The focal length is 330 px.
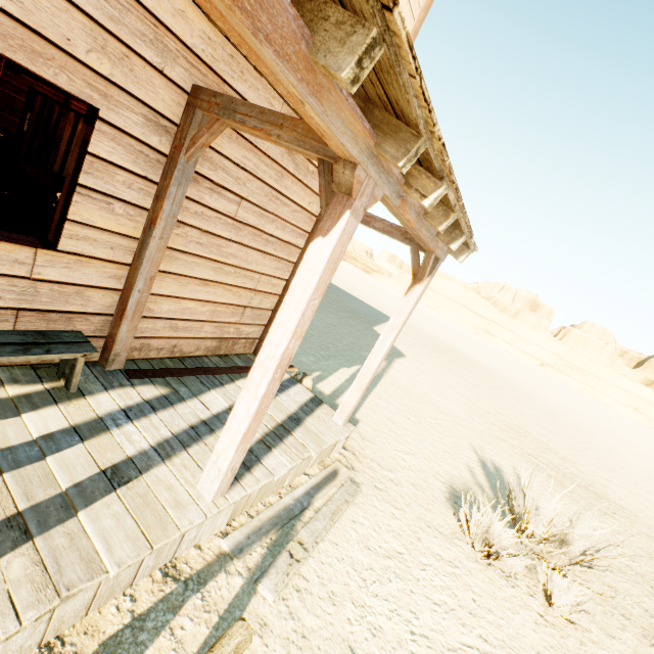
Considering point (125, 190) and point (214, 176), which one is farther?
point (214, 176)

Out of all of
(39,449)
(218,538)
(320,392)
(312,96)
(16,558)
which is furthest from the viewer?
(320,392)

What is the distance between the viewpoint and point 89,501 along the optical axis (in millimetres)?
2113

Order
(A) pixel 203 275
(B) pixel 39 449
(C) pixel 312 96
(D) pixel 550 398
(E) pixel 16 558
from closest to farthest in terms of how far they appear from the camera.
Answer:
(C) pixel 312 96 < (E) pixel 16 558 < (B) pixel 39 449 < (A) pixel 203 275 < (D) pixel 550 398

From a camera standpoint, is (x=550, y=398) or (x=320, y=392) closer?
(x=320, y=392)

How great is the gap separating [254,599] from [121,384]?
88.8 inches

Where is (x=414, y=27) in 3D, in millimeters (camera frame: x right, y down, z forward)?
(1193, -4095, 4465)

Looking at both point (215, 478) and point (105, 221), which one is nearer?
point (215, 478)

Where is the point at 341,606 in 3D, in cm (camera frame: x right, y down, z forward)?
(12, 234, 274)

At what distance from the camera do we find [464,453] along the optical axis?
7.18 metres

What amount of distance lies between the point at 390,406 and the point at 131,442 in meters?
5.93

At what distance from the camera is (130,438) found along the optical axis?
8.90 feet

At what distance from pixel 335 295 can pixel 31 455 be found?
783 inches

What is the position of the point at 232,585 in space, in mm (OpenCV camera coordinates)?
(-718, 1960, 2484)

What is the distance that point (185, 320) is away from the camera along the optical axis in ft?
13.3

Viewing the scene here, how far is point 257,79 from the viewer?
10.5 feet

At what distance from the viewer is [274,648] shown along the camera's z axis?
2246 millimetres

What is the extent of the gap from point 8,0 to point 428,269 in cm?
396

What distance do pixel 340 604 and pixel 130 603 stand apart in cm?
162

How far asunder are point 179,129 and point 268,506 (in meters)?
3.64

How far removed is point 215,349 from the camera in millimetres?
4742

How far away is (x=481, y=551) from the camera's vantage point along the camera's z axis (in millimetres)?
4062

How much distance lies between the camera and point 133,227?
9.86 feet
